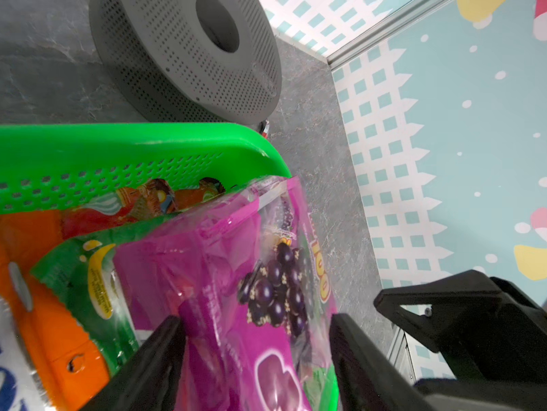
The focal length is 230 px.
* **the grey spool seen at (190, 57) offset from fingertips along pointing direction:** 0.169m.
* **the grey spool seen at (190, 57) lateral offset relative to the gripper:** Left 0.055m.
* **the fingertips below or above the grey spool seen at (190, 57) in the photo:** Below.
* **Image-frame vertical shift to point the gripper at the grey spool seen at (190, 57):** Up.
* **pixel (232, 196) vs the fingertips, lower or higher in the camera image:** Higher.
